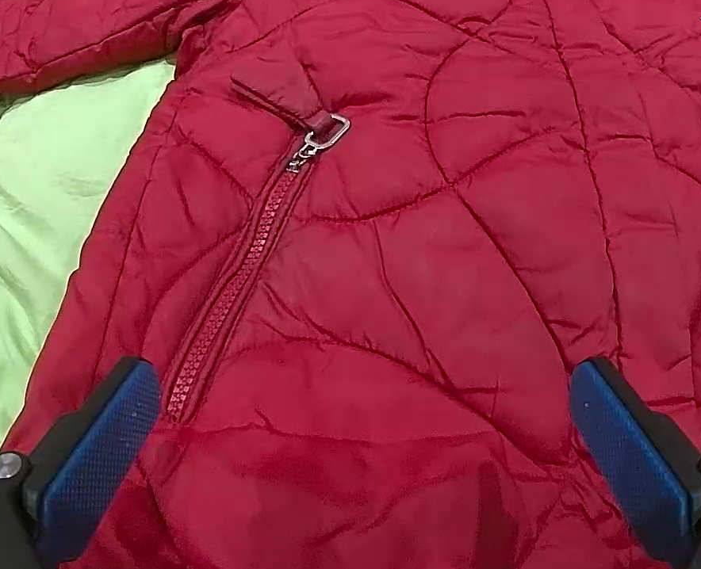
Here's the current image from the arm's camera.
[request] Tell me if point (x=647, y=346) is farther away than point (x=676, y=32).
[reply] no
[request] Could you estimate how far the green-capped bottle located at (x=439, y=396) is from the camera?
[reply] can't see any green-capped bottle
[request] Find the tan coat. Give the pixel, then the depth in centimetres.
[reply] no tan coat visible
[request] How far back from the lens is the red quilted coat located at (x=451, y=143)?
[reply] 22.4 cm
[request] How far is point (x=395, y=282) from me, looking through this camera?
[reply] 20.1 cm
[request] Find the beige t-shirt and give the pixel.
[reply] beige t-shirt not found
